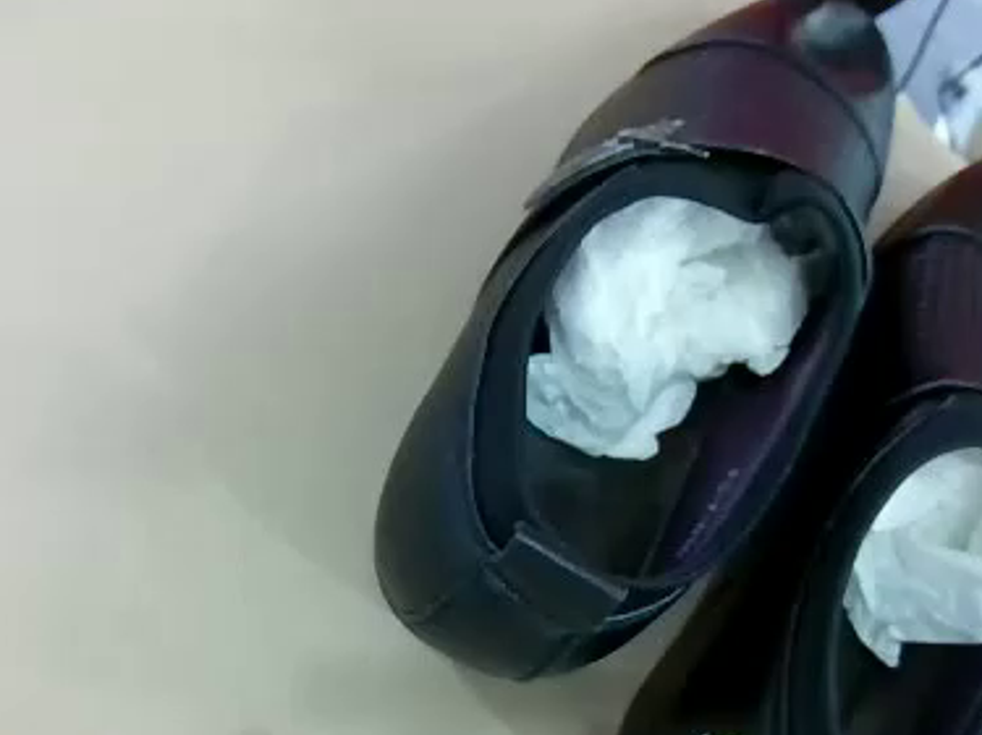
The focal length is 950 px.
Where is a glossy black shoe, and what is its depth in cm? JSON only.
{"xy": [527, 555], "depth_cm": 18.4}
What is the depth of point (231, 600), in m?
0.26
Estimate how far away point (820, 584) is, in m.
0.20
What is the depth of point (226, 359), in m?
0.27
